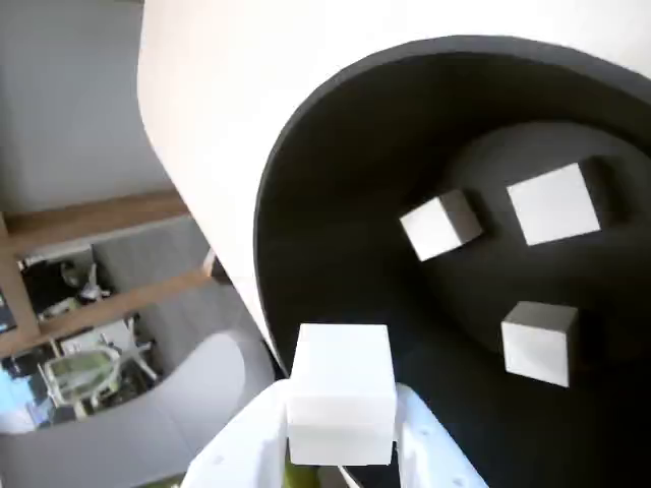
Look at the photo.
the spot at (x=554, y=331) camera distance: 187 millimeters.
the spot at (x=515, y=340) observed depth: 202 millimeters.
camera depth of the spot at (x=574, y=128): 177 millimeters.
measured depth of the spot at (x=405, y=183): 212 millimeters.
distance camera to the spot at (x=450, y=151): 204 millimeters.
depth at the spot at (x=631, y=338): 183 millimeters.
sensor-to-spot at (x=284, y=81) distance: 292 millimeters.
